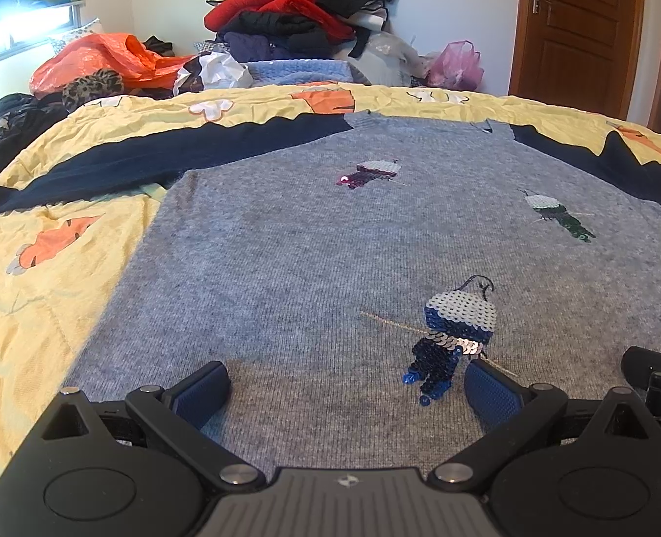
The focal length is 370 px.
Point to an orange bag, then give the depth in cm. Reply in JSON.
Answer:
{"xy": [106, 54], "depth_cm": 67.1}

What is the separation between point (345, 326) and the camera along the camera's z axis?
160 millimetres

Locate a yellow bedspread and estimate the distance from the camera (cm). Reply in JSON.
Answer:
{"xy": [34, 285], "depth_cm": 18.6}

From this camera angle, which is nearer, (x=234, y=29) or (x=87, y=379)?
(x=87, y=379)

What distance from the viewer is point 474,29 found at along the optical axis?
174.2cm

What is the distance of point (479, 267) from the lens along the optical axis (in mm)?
189

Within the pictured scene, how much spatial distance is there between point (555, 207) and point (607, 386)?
165 mm

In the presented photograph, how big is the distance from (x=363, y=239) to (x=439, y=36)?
7.280 ft

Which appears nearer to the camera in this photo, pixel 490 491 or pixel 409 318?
pixel 490 491

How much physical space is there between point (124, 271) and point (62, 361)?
64 millimetres

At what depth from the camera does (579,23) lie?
1.476 meters

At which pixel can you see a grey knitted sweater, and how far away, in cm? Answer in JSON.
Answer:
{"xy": [303, 256], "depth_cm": 19.8}

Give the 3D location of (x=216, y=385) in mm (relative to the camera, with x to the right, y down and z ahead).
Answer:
(-42, 42, 124)

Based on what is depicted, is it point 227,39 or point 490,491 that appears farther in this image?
point 227,39

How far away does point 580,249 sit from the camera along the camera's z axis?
0.202 metres

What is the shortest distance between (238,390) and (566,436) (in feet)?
0.380

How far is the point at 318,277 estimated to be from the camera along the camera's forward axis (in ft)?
0.609

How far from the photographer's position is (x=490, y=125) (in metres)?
0.406

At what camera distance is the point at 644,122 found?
1596 mm

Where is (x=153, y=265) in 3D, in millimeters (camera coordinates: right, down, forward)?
(-102, -2, 193)
